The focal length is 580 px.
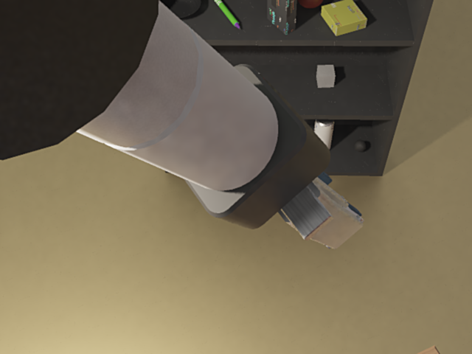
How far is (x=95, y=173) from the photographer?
1764 millimetres

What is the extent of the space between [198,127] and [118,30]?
63mm

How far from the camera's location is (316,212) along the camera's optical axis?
270 millimetres

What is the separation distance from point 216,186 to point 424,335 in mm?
1346

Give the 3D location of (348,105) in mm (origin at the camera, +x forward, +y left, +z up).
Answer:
(1528, -297, 188)

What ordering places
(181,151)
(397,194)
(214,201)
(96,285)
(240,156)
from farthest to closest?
(397,194) → (96,285) → (214,201) → (240,156) → (181,151)

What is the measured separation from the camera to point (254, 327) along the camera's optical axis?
1.464 meters

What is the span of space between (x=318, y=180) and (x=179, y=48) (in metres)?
0.148

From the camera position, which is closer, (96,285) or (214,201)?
(214,201)

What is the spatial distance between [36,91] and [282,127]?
13.5 cm

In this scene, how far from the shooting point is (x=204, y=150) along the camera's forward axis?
0.204m

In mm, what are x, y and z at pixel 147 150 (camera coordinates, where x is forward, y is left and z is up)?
(191, 29, 9)

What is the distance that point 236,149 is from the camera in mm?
217

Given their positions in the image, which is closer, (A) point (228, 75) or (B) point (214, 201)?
(A) point (228, 75)

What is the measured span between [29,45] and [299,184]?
168mm

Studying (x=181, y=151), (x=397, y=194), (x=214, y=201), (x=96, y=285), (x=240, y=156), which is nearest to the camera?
(x=181, y=151)

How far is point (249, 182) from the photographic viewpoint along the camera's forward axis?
0.246 m

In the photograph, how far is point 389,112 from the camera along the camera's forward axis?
4.954 ft

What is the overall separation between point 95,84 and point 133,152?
0.189 feet

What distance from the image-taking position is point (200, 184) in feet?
0.789

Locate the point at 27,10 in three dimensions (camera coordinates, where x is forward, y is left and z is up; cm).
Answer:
(11.2, 4.1, 3.2)

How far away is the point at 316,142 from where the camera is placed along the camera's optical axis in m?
0.252

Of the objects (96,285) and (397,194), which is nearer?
(96,285)
